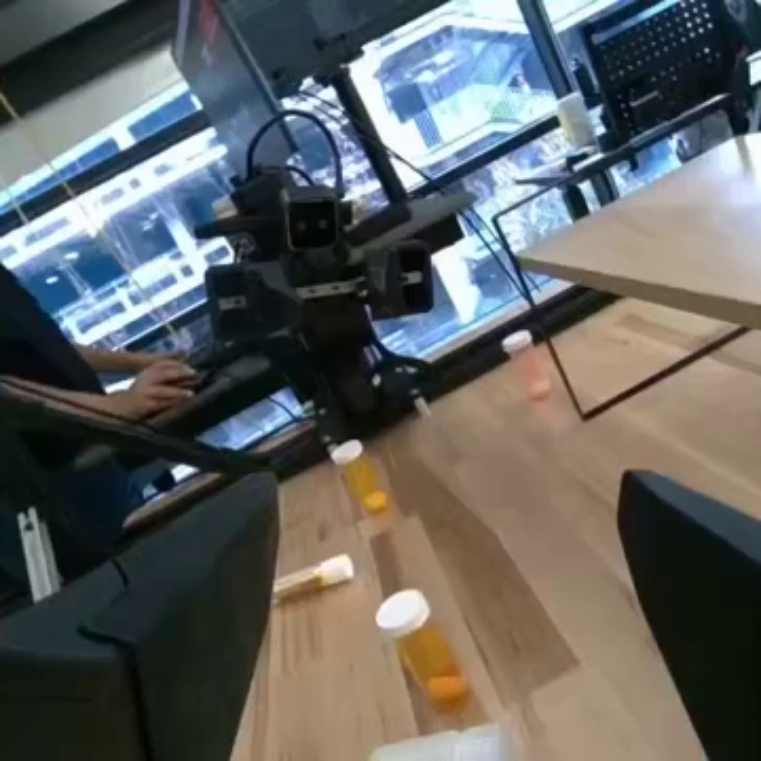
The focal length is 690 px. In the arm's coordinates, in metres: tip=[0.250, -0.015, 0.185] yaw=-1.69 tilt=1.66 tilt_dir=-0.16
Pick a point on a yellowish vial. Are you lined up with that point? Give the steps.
Yellowish vial: at (406, 624)
Spot straight below the gripper: below the image
Error right in the image ≈ -0.069 m
Error up in the image ≈ 0.183 m
Image right, in the arm's axes = (cos(yaw), sin(yaw)) = (cos(-1.69), sin(-1.69)) = (-0.119, -0.993)
Image up, in the arm's axes = (-sin(yaw), cos(yaw)) = (0.993, -0.119)
Move = error right × image right + error up × image up = -0.069 × (-0.119, -0.993) + 0.183 × (0.993, -0.119) = (0.190, 0.047) m
Target = tip + move = (0.250, -0.015) + (0.190, 0.047) = (0.440, 0.032) m
Distance to move = √(0.190² + 0.047²) = 0.196 m
Lined up (within 0.02 m)? 0.196 ≥ 0.02, so no
